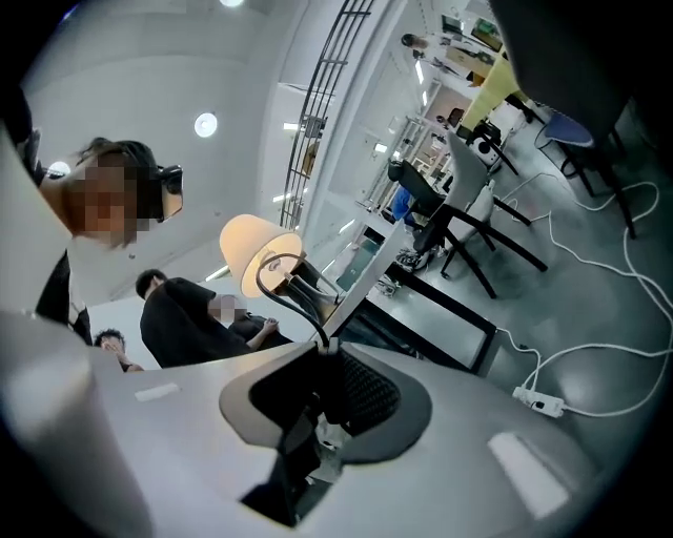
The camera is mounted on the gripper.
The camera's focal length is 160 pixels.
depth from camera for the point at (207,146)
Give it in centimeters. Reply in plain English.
Looking through the camera, the point at (207,146) is about 279.0 cm away.
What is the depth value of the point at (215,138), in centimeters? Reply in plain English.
The depth of the point at (215,138) is 279.0 cm.
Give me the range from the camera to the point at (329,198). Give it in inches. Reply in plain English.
In this image, the depth of the point at (329,198) is roughly 134.4 in.
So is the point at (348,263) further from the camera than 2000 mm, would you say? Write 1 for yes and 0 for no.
0
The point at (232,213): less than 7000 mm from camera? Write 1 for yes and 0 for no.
1
